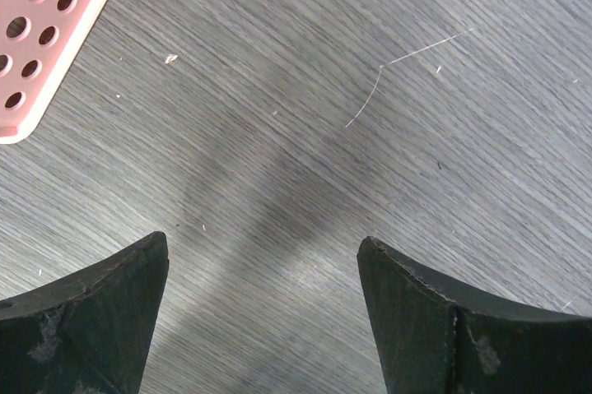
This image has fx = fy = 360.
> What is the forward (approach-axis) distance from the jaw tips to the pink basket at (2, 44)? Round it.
0.03 metres
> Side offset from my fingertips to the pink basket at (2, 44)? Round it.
0.08 metres left
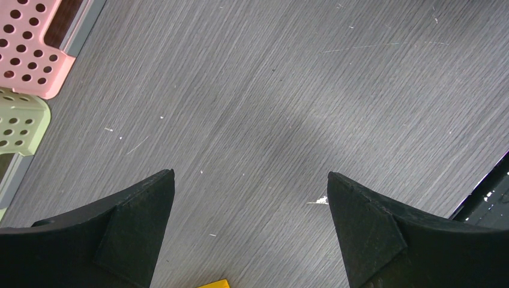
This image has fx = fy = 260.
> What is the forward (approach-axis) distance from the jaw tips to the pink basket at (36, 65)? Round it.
0.16 metres
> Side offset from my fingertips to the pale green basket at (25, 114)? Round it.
0.25 metres left
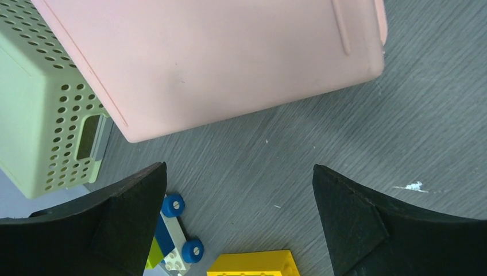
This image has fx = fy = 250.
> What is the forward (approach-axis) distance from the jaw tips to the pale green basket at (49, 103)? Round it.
0.11 metres
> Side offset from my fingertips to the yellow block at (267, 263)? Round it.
0.03 metres right
